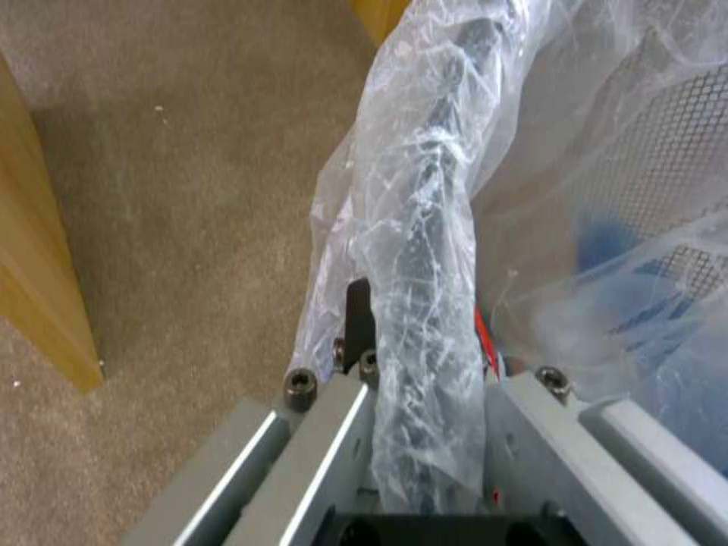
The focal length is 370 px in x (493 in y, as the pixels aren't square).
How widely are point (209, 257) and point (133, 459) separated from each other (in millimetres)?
219

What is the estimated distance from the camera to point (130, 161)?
579 millimetres

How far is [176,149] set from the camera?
607 millimetres

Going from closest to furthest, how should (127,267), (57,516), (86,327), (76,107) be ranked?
(57,516) < (86,327) < (127,267) < (76,107)

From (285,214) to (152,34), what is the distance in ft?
1.296

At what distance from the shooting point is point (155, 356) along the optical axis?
0.474 meters

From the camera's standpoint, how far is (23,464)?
40.1 cm

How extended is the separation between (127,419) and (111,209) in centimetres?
24.2

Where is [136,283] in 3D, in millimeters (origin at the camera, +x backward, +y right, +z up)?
(-506, -310, -8)

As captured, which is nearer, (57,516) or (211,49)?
(57,516)

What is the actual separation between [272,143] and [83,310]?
1.120 ft

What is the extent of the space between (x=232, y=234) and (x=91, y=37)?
0.409 meters

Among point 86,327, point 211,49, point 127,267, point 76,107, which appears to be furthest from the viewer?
point 211,49

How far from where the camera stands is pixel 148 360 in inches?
18.50

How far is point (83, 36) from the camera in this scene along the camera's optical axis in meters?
0.662

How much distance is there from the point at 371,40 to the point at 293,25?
0.578 feet

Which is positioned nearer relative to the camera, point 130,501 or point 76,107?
point 130,501

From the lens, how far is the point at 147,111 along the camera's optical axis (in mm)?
625

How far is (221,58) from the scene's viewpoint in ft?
2.339

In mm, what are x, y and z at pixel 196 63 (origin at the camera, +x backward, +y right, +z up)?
(-695, -311, 298)

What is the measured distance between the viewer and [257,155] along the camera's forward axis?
25.13 inches

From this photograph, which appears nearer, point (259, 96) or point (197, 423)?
point (197, 423)

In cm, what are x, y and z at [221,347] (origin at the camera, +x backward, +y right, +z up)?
(-49.7, -18.8, -7.2)
